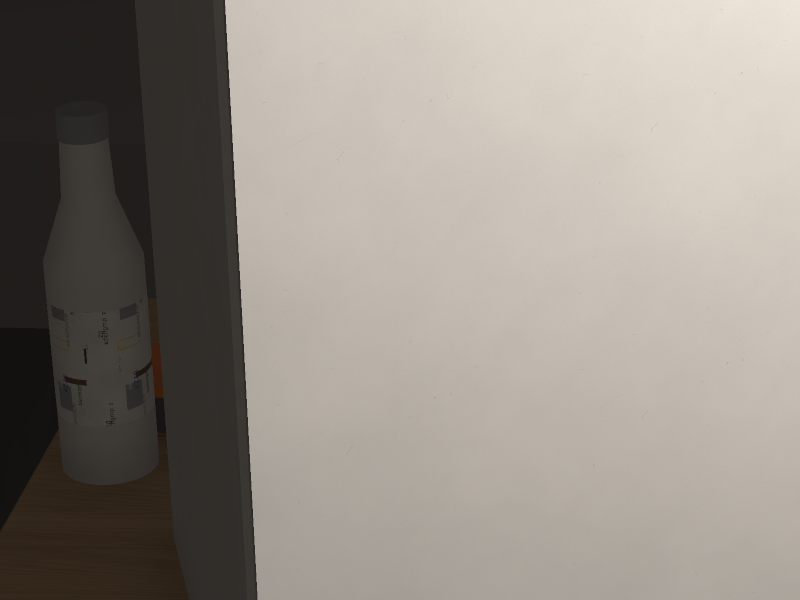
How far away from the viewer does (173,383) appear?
1066 millimetres

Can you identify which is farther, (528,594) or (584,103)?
(528,594)

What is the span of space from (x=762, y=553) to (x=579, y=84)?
0.23 metres

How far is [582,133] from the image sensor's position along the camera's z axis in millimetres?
774

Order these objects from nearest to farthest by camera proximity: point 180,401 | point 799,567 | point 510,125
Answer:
point 510,125, point 799,567, point 180,401

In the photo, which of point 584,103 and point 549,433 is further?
point 549,433

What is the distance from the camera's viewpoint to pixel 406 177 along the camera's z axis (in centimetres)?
76.5

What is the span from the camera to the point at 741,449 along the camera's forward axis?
846 mm

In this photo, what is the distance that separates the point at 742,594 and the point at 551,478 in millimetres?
111

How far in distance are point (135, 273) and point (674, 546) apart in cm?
45.4

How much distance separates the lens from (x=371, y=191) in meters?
0.76

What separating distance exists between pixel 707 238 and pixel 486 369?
0.10 m

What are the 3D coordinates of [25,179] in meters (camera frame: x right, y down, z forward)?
(-0.824, -0.265, 4.451)

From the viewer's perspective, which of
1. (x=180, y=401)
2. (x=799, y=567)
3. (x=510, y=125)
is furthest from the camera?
(x=180, y=401)

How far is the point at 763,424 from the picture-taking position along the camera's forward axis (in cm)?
84.4

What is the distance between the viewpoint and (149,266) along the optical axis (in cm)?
397.2

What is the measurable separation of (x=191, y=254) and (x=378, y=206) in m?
0.16

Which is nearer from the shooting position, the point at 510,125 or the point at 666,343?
the point at 510,125

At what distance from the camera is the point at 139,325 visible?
3.978ft

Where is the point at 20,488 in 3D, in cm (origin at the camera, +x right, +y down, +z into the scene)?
(-51.3, 25.5, 273.4)

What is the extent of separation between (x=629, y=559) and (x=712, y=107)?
19.9 cm

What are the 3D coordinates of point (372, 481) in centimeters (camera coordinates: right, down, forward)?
(-1.1, 7.3, 81.2)

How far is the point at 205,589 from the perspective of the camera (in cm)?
101.0
